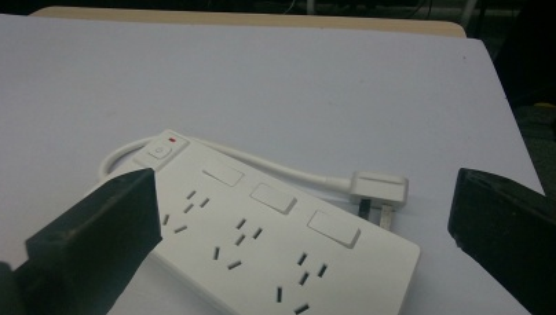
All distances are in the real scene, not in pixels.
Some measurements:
The distance from the spot at pixel (x=362, y=227) to the spot at pixel (x=507, y=74) is 136.4 cm.
The distance from the spot at pixel (x=212, y=17) to the spot at pixel (x=46, y=209) is 40.7 cm.
The distance from the spot at pixel (x=266, y=201) to the spot at pixel (x=408, y=13) is 205.5 cm.
